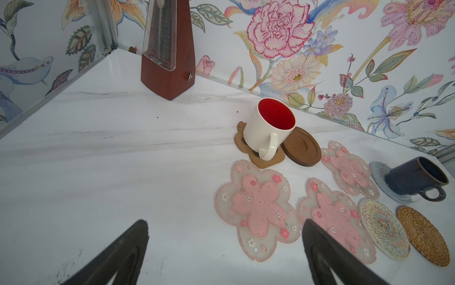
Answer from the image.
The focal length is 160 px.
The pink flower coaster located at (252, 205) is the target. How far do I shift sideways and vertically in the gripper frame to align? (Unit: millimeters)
49 millimeters to the right, 134 millimeters down.
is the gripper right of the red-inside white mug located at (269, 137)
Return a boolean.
False
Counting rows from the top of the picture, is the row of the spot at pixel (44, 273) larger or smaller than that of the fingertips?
Larger.
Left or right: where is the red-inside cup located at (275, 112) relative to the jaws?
Right.
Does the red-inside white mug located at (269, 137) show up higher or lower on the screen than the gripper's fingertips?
Higher.
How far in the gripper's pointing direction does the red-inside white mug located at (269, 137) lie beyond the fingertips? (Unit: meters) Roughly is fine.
Roughly 0.20 meters.
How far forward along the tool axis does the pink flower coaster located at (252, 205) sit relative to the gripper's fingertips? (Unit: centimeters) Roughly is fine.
Roughly 14 centimeters.
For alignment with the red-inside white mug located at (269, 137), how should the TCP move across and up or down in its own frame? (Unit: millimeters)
84 millimeters to the right, 42 millimeters down.
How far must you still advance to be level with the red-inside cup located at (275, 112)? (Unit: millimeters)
Roughly 259 millimeters.
